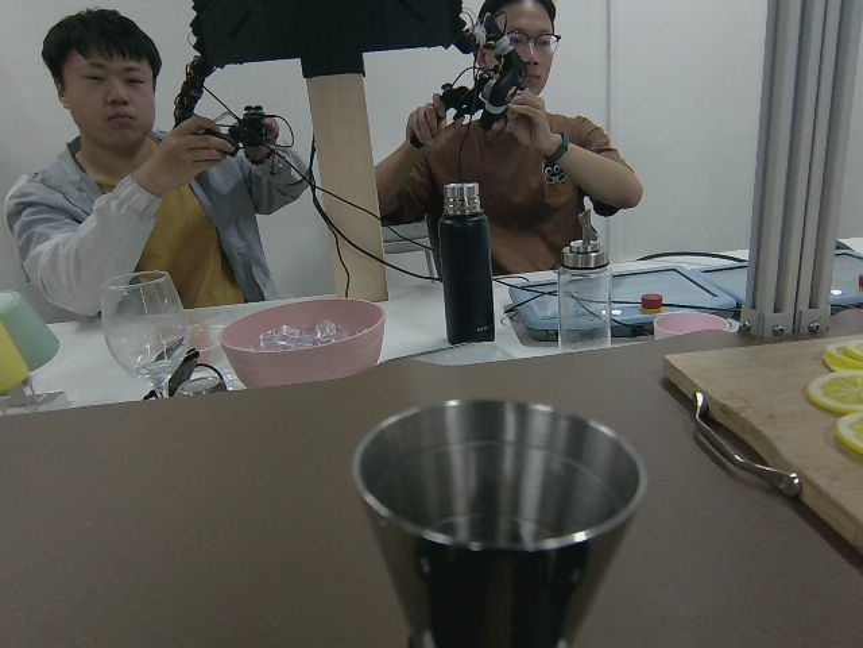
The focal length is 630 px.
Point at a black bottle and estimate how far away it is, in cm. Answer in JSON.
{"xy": [463, 228], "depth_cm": 84.1}
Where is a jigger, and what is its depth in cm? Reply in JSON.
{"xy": [502, 502], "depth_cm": 21.1}
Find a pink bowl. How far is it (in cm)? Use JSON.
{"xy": [345, 357], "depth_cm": 68.1}
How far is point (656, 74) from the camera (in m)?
2.372
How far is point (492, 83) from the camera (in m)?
1.153
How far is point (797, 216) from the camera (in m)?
0.521
